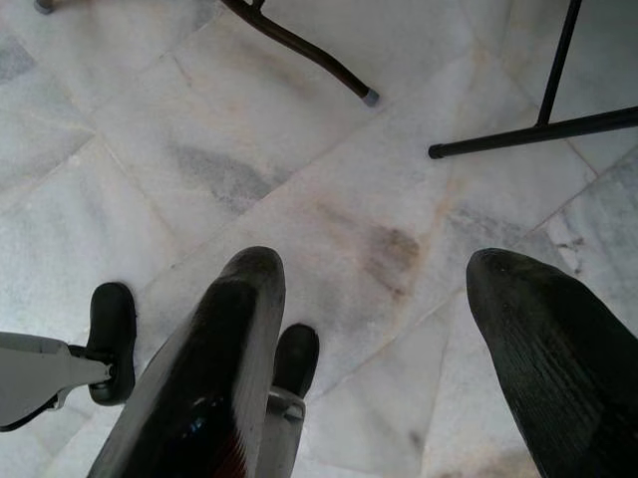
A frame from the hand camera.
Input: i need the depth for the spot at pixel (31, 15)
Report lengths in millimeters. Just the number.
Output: 734
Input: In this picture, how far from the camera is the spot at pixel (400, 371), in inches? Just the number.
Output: 25.7
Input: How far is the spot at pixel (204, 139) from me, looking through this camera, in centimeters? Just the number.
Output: 69.8
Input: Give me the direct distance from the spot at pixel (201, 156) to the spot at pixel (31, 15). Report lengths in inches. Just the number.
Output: 16.6
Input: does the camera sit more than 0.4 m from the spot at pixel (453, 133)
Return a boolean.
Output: true
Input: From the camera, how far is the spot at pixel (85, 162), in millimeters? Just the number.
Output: 700
